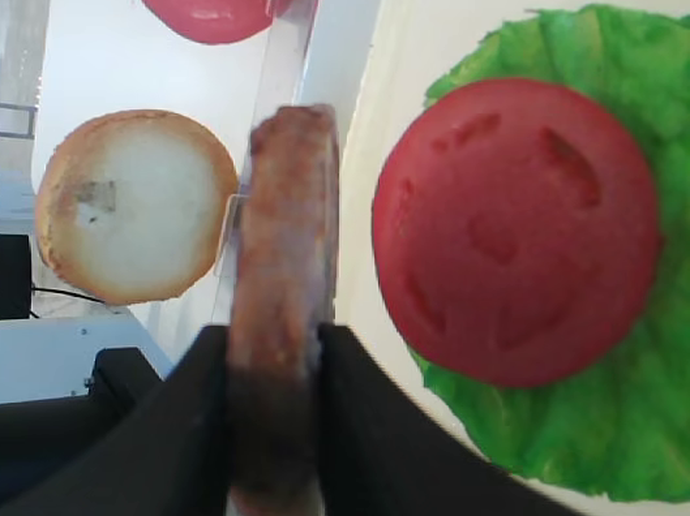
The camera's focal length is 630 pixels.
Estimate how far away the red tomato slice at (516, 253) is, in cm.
15.9
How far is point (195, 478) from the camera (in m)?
0.072
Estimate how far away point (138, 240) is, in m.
0.296
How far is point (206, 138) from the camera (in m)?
0.301
